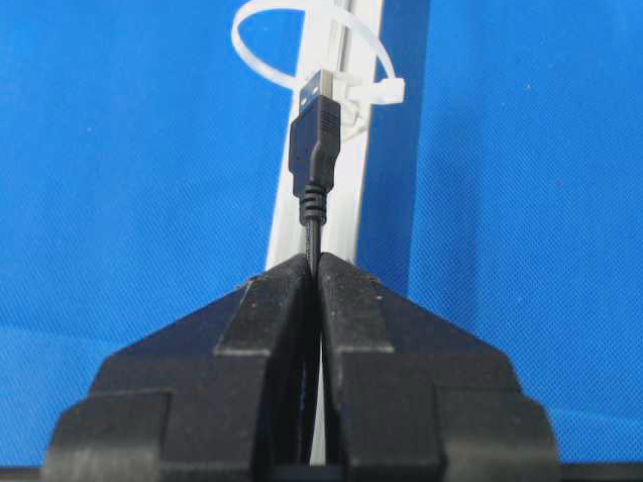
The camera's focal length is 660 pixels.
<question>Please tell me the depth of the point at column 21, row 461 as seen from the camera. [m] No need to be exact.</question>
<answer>It's 0.21 metres away.</answer>
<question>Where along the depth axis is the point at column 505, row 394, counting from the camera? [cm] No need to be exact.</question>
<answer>The point at column 505, row 394 sits about 8 centimetres away.</answer>
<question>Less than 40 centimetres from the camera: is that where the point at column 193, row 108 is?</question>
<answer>yes</answer>
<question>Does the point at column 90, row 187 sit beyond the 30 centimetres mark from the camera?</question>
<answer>no</answer>
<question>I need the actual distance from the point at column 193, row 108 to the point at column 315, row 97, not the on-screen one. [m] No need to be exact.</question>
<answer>approx 0.12 metres</answer>
